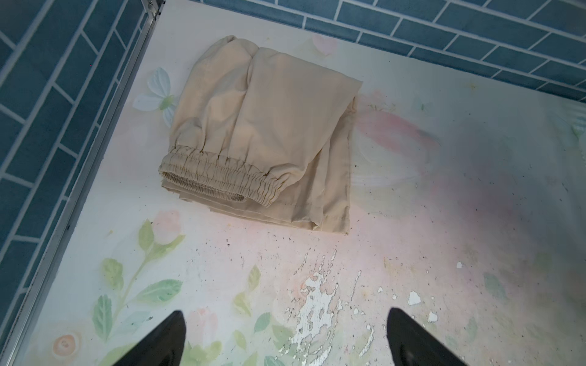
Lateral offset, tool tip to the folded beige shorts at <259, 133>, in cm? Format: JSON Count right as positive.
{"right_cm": -3.5}
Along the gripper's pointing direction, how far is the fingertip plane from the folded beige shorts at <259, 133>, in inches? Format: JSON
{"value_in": 10.1}
